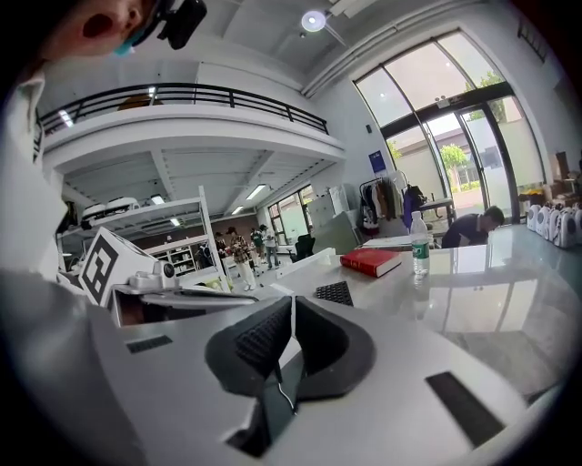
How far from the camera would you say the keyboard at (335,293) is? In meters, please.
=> The depth is 0.456 m.
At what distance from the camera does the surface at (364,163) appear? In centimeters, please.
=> Maybe 282.0 cm.
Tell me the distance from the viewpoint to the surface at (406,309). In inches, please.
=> I'd say 11.0 in.
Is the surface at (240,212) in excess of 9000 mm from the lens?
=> nope
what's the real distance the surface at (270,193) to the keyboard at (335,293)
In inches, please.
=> They're about 185.1 in apart.
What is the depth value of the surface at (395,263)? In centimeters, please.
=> Roughly 52.0 cm from the viewpoint.
